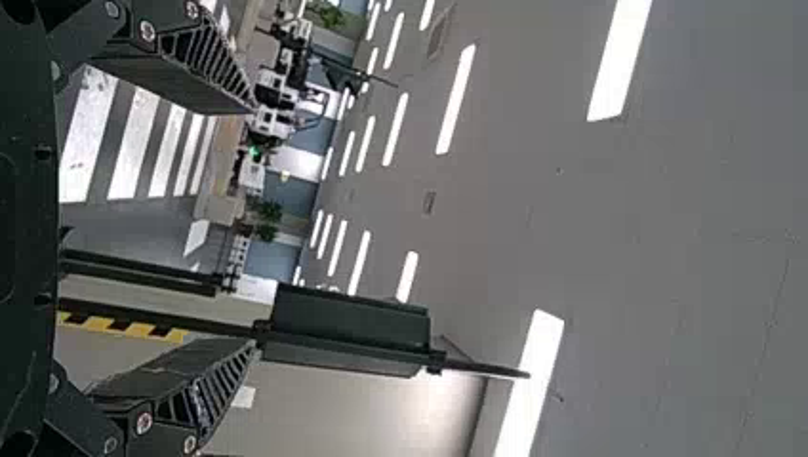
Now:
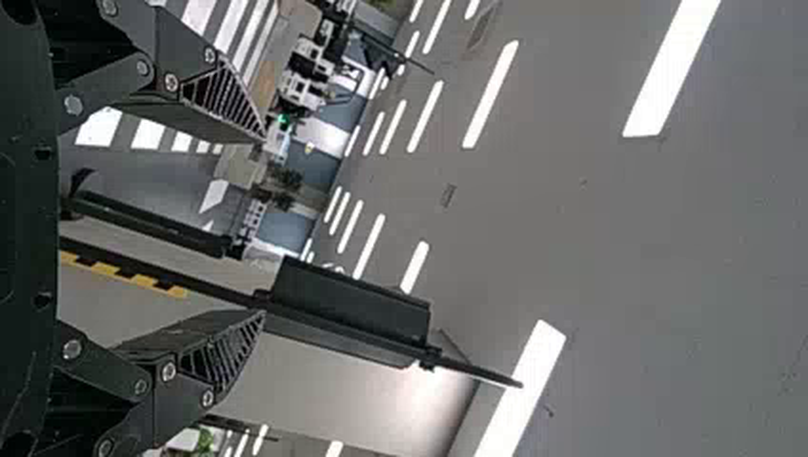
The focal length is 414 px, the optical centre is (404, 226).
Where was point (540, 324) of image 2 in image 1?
[537, 313]
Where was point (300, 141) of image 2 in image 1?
[275, 171]
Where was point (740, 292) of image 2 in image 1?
[719, 251]
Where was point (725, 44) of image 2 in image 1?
[666, 23]
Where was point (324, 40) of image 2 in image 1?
[286, 69]
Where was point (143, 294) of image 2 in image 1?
[139, 344]
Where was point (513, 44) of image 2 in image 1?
[470, 48]
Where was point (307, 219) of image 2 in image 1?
[293, 248]
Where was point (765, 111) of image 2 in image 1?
[712, 79]
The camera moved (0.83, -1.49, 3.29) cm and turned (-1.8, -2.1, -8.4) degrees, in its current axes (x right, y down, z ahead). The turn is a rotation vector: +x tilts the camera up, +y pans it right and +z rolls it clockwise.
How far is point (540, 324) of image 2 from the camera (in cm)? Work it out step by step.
Same point in image 1: (537, 313)
Lens distortion: small
Corrected for the turn = (537, 313) rotated by (1.8, 2.1, 8.4) degrees = (540, 320)
Parallax in y = 320 - 324 = -4 px, too small to triangulate
Estimated depth ≈ 239.7 cm
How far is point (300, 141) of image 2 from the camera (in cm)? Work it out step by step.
Same point in image 1: (275, 171)
Lens distortion: small
Corrected for the turn = (275, 171) rotated by (1.8, 2.1, 8.4) degrees = (301, 141)
Parallax in x = 301 - 300 = 1 px, too small to triangulate
Estimated depth ≈ 876.4 cm
